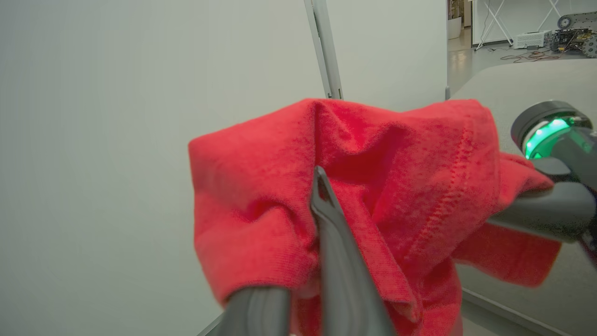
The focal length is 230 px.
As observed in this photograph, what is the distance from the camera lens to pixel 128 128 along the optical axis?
1.352 ft

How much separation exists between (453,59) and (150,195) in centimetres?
397.0

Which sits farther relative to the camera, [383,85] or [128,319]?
[383,85]

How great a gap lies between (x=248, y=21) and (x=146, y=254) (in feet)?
1.863

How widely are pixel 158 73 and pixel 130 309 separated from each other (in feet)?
1.626

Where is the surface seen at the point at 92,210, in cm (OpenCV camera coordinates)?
(-37.6, 9.0, 39.7)

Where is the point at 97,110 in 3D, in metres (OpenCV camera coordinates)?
(-0.347, -0.087, 0.376)

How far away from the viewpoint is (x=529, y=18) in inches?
101.36

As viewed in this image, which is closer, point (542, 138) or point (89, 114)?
point (542, 138)

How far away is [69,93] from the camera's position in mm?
346

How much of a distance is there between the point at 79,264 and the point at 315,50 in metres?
0.753

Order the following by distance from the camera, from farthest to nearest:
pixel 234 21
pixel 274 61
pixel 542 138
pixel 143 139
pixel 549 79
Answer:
pixel 549 79
pixel 274 61
pixel 234 21
pixel 143 139
pixel 542 138

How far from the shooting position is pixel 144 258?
467mm

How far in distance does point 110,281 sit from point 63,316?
9.3 centimetres

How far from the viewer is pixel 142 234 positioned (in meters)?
0.458

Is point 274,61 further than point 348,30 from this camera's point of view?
No

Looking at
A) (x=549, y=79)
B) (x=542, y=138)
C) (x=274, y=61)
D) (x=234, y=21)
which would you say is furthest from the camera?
(x=549, y=79)

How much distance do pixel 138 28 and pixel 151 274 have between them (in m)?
0.496

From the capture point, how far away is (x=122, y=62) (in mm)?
385

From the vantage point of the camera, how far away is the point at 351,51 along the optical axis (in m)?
0.774

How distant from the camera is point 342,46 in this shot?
0.743 metres

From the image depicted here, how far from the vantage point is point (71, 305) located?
1.291ft

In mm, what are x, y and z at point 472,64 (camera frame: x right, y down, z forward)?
(2131, -1188, 2690)
